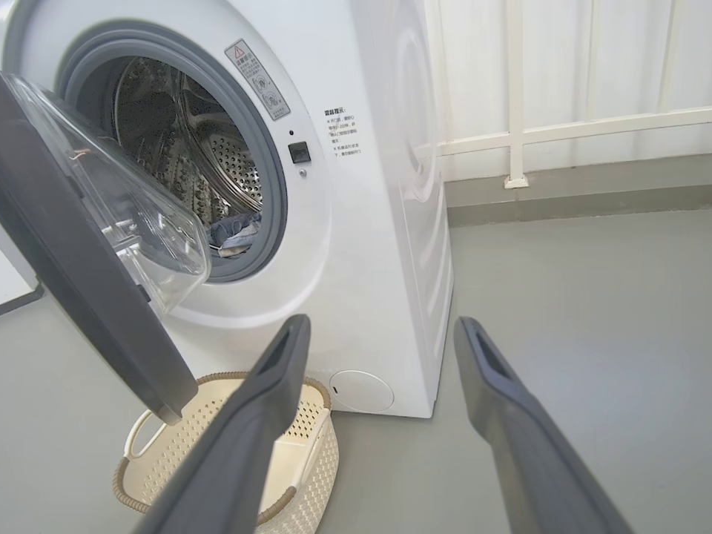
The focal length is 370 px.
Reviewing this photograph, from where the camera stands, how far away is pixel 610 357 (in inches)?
22.76

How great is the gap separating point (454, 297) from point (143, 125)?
0.692m

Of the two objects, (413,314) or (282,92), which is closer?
(282,92)

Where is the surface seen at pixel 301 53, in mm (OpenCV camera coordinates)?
(-49, -195, 326)

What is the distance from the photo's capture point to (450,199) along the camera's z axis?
1089 mm

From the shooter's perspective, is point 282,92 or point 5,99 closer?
point 5,99

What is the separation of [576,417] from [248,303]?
20.23 inches

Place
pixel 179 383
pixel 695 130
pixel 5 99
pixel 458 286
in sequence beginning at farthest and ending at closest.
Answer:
pixel 695 130, pixel 458 286, pixel 179 383, pixel 5 99

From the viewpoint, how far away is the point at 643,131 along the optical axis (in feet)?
3.307

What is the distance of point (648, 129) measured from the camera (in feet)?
2.980

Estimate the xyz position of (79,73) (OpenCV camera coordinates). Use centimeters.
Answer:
(-31.1, -21.7, 40.2)

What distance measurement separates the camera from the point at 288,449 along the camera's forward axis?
1.899 feet

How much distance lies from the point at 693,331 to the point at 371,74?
0.675 m

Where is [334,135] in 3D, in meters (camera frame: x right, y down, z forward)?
(-0.022, -0.131, 0.357)

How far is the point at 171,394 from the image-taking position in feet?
0.903

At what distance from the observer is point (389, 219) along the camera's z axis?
39.0 cm

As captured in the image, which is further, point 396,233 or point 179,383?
point 396,233

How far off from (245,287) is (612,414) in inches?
22.25

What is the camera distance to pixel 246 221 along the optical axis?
62.8 centimetres

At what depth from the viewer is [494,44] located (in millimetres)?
930

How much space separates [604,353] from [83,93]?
2.784ft

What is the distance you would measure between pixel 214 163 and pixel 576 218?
92.9 cm

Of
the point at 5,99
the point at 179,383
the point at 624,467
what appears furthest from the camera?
the point at 624,467
